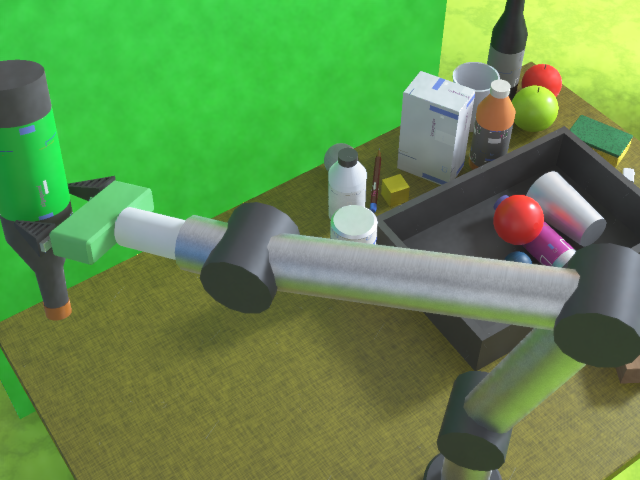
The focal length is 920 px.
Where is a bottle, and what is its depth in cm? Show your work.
Pixel: (346, 181)
Edges: (328, 183), (365, 183)
Span in the image = 365 − 328 = 37 px
Real span ≈ 5.6 cm
Depth = focal length × real span ÷ span in the image = 920 × 5.6 ÷ 37 = 139.2 cm
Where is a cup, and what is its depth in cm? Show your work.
Pixel: (567, 209)
Edges: (551, 224), (580, 195)
Span in the image = √((580 − 551)² + (224 − 195)²) = 41 px
Real span ≈ 6.1 cm
Depth = focal length × real span ÷ span in the image = 920 × 6.1 ÷ 41 = 136.9 cm
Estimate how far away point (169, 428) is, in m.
1.22
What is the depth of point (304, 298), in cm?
136.3
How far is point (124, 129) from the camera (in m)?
1.59
